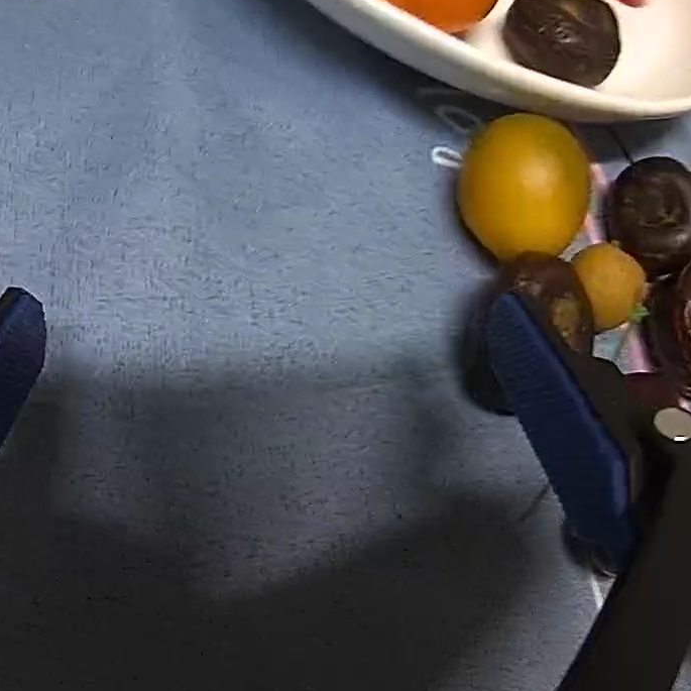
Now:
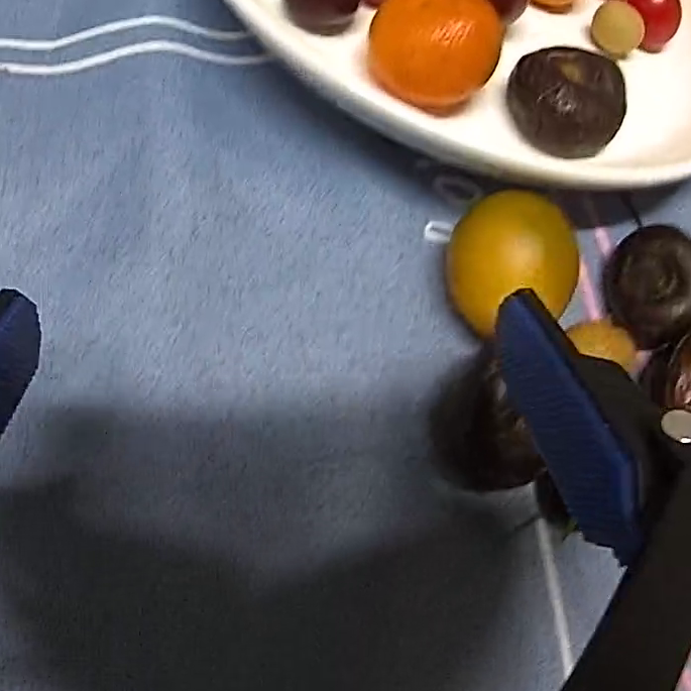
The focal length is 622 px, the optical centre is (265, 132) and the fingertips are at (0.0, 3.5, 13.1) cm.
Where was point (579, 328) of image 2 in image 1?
[589, 253]
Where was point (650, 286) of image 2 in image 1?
[653, 215]
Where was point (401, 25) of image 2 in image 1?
out of view
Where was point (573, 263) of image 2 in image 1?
[584, 186]
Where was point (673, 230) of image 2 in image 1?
[672, 162]
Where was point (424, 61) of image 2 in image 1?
out of view
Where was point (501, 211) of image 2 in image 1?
[512, 133]
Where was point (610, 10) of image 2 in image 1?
out of view
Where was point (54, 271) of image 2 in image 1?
[53, 189]
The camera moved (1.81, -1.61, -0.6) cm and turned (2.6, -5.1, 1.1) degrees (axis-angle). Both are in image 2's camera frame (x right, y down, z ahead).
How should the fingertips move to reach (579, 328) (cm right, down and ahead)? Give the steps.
Same point in image 1: (589, 253)
Lens distortion: noticeable, but triangulation still works here
With the camera's turn undone = (589, 253) rotated by (-2.6, 5.1, -1.1) degrees = (670, 283)
Disparity in x = 670 − 579 = 91 px
Pixels from centre = 670 − 265 = 405 px
Depth = (focal length × move right − pixels from centre × move ahead) / disparity = (622 × 1.81 − 405 × (-0.6)) / 91 = (1125.82 − (-243)) / 91 = 1368.82 / 91 = 15.0 cm
Right of the camera ≈ 8.6 cm
Down from the camera ≈ 5.4 cm
From the fingertips = (right, down, depth) − fingertips = (8.6, 5.4, 15.0) − (0.0, 3.5, 13.1) = (8.6, 1.9, 1.9) cm
Between the fingers? no
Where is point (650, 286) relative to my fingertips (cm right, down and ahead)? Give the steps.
Same point in image 1: (653, 215)
Lens distortion: noticeable, but triangulation still works here
With the camera's turn undone = (653, 215) rotated by (-2.6, 5.1, -1.1) degrees = (740, 242)
Disparity in x = 740 − 650 = 90 px
Pixels from centre = 740 − 265 = 475 px
Depth = (focal length × move right − pixels from centre × move ahead) / disparity = (622 × 1.81 − 475 × (-0.6)) / 90 = (1125.82 − (-285)) / 90 = 1410.82 / 90 = 15.7 cm
Right of the camera ≈ 11.6 cm
Down from the camera ≈ 4.7 cm
From the fingertips = (right, down, depth) − fingertips = (11.6, 4.7, 15.7) − (0.0, 3.5, 13.1) = (11.6, 1.2, 2.6) cm
Between the fingers? no
